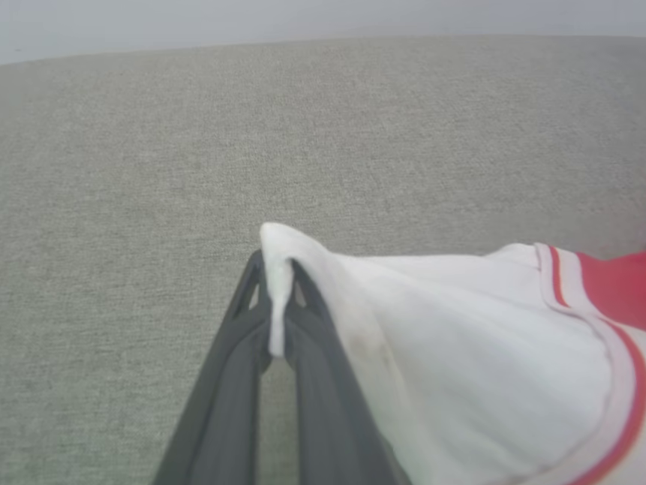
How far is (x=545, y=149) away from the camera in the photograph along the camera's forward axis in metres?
0.234

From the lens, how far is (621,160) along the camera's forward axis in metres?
0.231

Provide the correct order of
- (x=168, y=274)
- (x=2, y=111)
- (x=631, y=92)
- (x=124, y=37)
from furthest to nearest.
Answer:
(x=124, y=37) > (x=631, y=92) > (x=2, y=111) > (x=168, y=274)

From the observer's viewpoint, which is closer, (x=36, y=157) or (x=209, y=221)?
(x=209, y=221)

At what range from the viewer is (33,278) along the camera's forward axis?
0.161 m

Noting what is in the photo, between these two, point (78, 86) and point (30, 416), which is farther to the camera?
point (78, 86)

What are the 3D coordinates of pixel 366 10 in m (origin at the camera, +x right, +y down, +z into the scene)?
(0.063, -0.333, 0.514)

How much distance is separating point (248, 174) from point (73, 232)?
97mm

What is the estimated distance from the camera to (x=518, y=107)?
0.868 ft

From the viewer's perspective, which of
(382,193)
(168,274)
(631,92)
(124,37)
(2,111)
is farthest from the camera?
(124,37)

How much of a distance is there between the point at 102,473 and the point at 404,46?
0.368m

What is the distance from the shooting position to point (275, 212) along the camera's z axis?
19.1cm

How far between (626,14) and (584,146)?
54.9cm

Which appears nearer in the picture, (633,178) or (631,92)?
(633,178)

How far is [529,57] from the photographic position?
1.065 ft

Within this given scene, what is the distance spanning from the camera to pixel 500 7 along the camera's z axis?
53.8 cm

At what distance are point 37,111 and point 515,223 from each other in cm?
33.0

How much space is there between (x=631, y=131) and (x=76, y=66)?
44.3 centimetres

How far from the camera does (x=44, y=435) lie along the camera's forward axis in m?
0.125

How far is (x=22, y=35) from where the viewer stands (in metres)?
0.468

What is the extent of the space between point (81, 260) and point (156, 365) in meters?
0.069

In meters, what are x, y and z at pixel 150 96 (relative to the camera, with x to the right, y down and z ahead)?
(-0.132, -0.112, 0.267)

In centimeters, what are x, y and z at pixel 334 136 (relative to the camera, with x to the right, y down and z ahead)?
(0.7, -6.9, 23.5)
